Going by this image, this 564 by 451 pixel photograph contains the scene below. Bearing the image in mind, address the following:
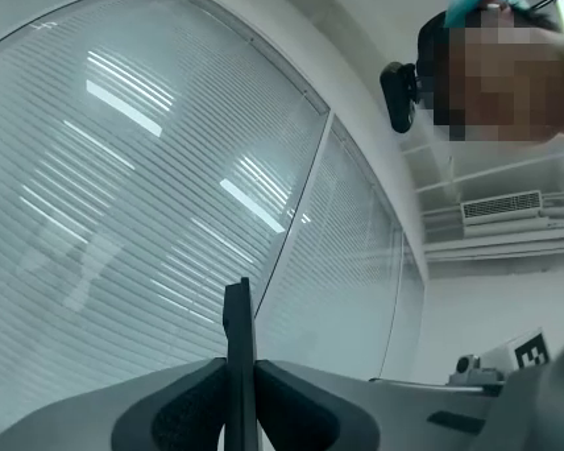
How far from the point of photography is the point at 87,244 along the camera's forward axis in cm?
26.8

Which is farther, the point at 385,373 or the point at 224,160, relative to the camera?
the point at 385,373

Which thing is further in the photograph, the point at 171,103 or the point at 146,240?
the point at 171,103

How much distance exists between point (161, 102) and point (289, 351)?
2.693 ft

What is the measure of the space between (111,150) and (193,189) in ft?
0.69

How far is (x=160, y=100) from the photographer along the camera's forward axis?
440 mm

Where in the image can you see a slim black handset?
(237, 325)

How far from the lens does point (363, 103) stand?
1.61 metres

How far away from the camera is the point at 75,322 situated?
214 millimetres

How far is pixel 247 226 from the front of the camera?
0.56 meters

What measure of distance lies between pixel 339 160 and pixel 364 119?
2.431 feet

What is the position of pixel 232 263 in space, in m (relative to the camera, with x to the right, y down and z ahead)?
(-0.127, 0.096, 0.497)

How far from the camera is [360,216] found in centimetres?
107.6

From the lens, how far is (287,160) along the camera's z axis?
2.449ft

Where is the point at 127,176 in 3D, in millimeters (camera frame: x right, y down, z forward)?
(-324, -123, 351)

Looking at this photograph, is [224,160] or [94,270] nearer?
[94,270]

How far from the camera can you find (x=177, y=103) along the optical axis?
0.48 m

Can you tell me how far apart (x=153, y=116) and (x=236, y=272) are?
1.514 ft
